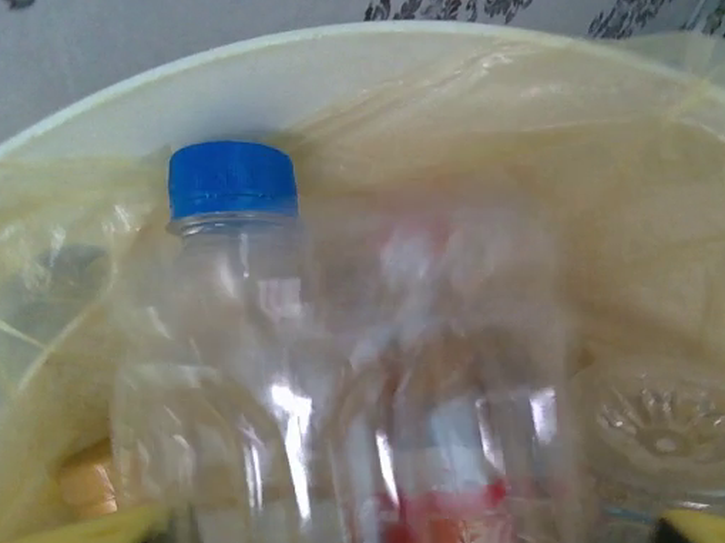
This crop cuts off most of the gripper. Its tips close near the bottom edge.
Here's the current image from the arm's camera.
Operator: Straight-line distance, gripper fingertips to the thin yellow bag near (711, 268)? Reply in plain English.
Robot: From the end effector fingertips to the thin yellow bag near (711, 268) it is 10.6 centimetres.
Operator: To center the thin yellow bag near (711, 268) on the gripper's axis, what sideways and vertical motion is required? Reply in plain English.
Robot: Aligning the claw with the thin yellow bag near (711, 268) in the end effector's frame takes 7.6 centimetres right and 2.2 centimetres up.
